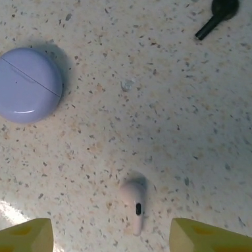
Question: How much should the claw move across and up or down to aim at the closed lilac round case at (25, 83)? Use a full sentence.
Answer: To point right at the closed lilac round case at (25, 83), I need to shift 0.052 metres left and 0.030 metres up.

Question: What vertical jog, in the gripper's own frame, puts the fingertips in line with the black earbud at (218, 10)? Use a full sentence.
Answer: In the gripper frame, the vertical correction needed to align with the black earbud at (218, 10) is 0.071 metres up.

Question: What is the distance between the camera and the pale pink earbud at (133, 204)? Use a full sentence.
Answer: The estimated depth of the pale pink earbud at (133, 204) from the camera is 0.159 metres.

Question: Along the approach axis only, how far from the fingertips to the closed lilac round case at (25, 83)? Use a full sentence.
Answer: Counting only the direction the gripper points, the closed lilac round case at (25, 83) is ahead of the jaw tips by 0.089 metres.

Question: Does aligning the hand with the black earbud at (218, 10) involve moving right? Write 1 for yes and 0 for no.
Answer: 1

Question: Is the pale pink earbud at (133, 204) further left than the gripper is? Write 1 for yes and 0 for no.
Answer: 0

